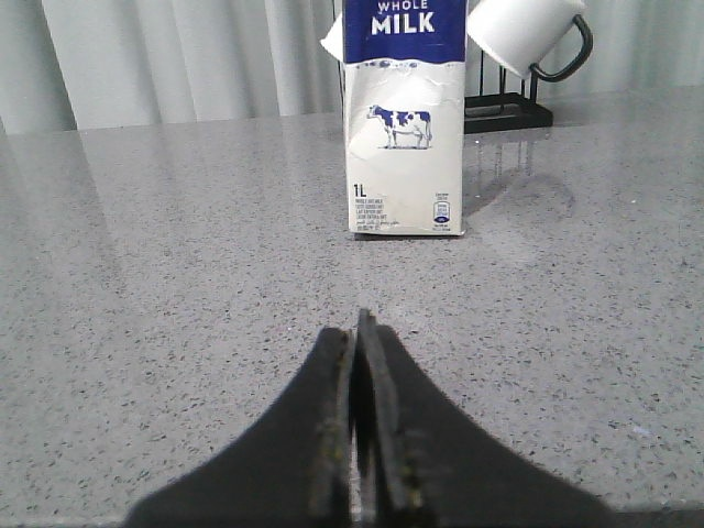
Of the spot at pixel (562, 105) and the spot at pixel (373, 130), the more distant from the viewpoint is the spot at pixel (562, 105).
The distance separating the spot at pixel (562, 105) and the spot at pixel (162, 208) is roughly fifty centimetres.
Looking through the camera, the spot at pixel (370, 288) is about thirty-one centimetres away.
